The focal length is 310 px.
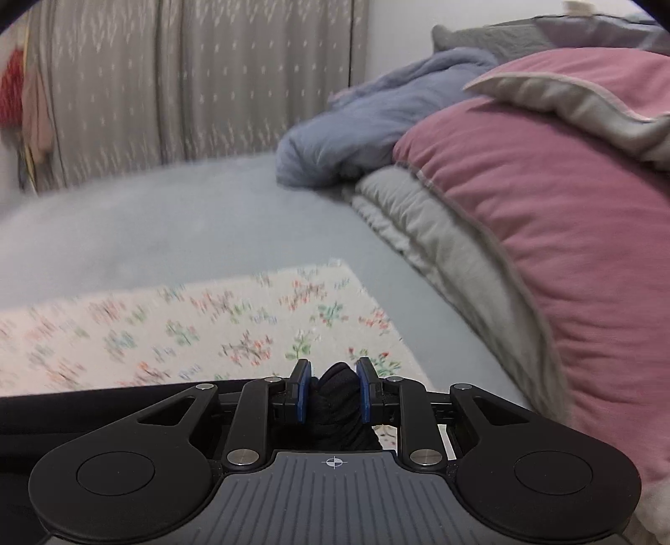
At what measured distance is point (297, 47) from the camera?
1521 millimetres

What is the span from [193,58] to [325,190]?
5.189ft

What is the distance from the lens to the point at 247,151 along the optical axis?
1.832m

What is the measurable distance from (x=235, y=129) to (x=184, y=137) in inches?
13.14

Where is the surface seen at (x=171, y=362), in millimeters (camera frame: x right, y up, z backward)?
(-162, -71, -275)

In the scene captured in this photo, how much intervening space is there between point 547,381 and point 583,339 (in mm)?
82

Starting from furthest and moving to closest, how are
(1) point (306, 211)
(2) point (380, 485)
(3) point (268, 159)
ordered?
(3) point (268, 159) → (1) point (306, 211) → (2) point (380, 485)

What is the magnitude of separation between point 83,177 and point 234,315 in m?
2.119

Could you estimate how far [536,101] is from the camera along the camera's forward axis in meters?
0.233

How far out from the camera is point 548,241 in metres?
0.194

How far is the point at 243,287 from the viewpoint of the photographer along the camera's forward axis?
1.265 feet

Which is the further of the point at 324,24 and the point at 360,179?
the point at 324,24

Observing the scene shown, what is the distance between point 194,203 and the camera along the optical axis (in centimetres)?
63.3

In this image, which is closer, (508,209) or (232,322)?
(508,209)

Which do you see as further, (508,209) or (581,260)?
(508,209)

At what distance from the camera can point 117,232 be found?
0.518 m

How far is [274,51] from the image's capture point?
4.929ft

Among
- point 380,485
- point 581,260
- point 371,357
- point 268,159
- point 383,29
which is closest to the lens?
point 380,485

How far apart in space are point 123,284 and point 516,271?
0.483m

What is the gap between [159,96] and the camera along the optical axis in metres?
1.427

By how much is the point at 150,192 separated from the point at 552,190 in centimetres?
88.0

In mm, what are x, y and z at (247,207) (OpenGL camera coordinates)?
(-180, 172, -613)

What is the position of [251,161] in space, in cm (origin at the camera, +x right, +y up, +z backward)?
(-28.1, 43.5, -97.0)
